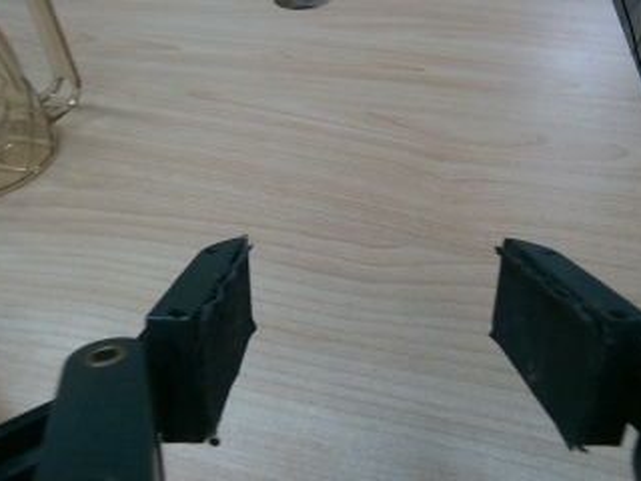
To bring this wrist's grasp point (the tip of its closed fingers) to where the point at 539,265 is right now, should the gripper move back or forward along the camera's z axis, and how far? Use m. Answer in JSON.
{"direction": "back", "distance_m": 0.025}

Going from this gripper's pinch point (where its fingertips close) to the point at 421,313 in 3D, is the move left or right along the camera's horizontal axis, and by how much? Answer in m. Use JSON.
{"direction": "right", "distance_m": 0.027}

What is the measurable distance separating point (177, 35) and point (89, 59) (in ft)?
0.212

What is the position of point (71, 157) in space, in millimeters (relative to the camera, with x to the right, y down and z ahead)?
(-137, -46, 242)

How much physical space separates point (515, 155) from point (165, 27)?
0.278 m

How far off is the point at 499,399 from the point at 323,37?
272mm

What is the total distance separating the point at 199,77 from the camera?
0.290m

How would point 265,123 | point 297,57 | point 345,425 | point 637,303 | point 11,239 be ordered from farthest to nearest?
1. point 297,57
2. point 265,123
3. point 11,239
4. point 637,303
5. point 345,425

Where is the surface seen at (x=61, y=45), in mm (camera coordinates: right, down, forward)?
(-143, -108, 243)

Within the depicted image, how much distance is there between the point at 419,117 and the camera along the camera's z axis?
9.82 inches

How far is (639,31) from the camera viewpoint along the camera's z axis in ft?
3.693

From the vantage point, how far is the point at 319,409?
0.148 meters

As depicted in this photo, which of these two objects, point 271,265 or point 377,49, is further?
point 377,49

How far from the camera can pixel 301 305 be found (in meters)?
0.174

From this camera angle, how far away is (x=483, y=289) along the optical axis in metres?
0.174

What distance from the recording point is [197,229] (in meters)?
0.204

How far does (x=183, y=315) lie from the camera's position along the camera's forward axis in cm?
6.9

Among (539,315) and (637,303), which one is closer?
(539,315)

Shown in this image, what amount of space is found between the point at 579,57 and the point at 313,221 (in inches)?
8.87

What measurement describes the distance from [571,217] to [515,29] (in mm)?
188

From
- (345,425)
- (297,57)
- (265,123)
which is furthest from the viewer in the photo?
(297,57)

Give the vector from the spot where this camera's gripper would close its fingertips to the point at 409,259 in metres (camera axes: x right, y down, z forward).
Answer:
(0.026, 0.000, 0.074)

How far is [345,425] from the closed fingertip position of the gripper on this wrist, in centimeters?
6.2

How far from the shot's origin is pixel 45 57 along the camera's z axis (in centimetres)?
31.7

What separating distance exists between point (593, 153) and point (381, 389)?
0.566 ft

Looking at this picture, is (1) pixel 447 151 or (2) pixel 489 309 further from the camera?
(1) pixel 447 151

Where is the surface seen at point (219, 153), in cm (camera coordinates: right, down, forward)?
(-5.5, -4.7, 23.7)
